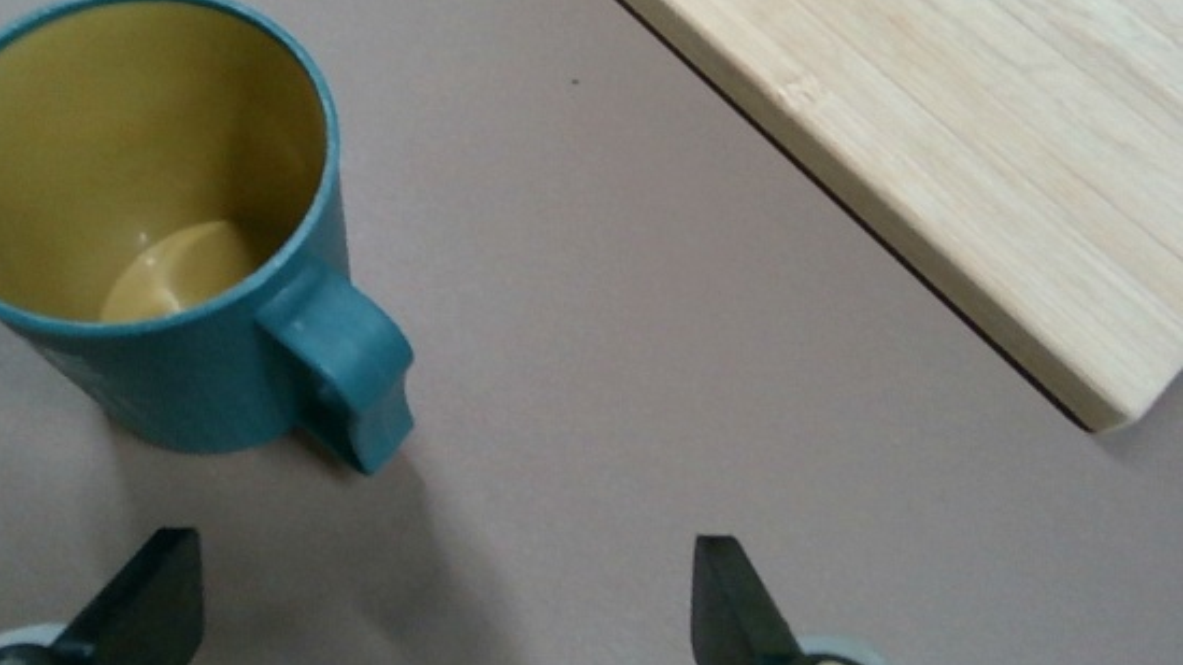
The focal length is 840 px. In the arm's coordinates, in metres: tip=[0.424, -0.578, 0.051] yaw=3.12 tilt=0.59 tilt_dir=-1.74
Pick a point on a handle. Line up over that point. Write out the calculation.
Handle: at (353, 351)
Spot straight below the gripper: (441, 613)
Error right in the image ~ -0.020 m
Error up in the image ~ 0.040 m
Image right, in the arm's axes = (cos(yaw), sin(yaw)) = (cos(3.12), sin(3.12)) = (-1.000, 0.022)
Image up, in the arm's axes = (-sin(yaw), cos(yaw)) = (-0.022, -1.000)
Move = error right * image right + error up * image up = -0.020 * (-1.000, 0.022) + 0.040 * (-0.022, -1.000) = (0.019, -0.040) m
Goal = tip + move = (0.424, -0.578) + (0.019, -0.040) = (0.443, -0.618) m
Length of the move = sqrt(0.019**2 + (-0.040)**2) = 0.044 m
Lined up before the move (within 0.02 m)? 0.044 >= 0.02, so no
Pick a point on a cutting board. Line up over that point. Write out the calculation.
Cutting board: at (964, 63)
Spot straight below the gripper: (441, 613)
Error right in the image ~ 0.189 m
Error up in the image ~ 0.184 m
Image right, in the arm's axes = (cos(yaw), sin(yaw)) = (cos(3.12), sin(3.12)) = (-1.000, 0.022)
Image up, in the arm's axes = (-sin(yaw), cos(yaw)) = (-0.022, -1.000)
Move = error right * image right + error up * image up = 0.189 * (-1.000, 0.022) + 0.184 * (-0.022, -1.000) = (-0.193, -0.180) m
Goal = tip + move = (0.424, -0.578) + (-0.193, -0.180) = (0.231, -0.758) m
Length of the move = sqrt((-0.193)**2 + (-0.180)**2) = 0.264 m
Lined up before the move (within 0.02 m)? 0.264 >= 0.02, so no
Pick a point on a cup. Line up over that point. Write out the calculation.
Cup: at (123, 186)
Spot straight below the gripper: (441, 613)
Error right in the image ~ -0.089 m
Error up in the image ~ 0.105 m
Image right, in the arm's axes = (cos(yaw), sin(yaw)) = (cos(3.12), sin(3.12)) = (-1.000, 0.022)
Image up, in the arm's axes = (-sin(yaw), cos(yaw)) = (-0.022, -1.000)
Move = error right * image right + error up * image up = -0.089 * (-1.000, 0.022) + 0.105 * (-0.022, -1.000) = (0.087, -0.107) m
Goal = tip + move = (0.424, -0.578) + (0.087, -0.107) = (0.511, -0.685) m
Length of the move = sqrt(0.087**2 + (-0.107)**2) = 0.138 m
Lined up before the move (within 0.02 m)? 0.138 >= 0.02, so no
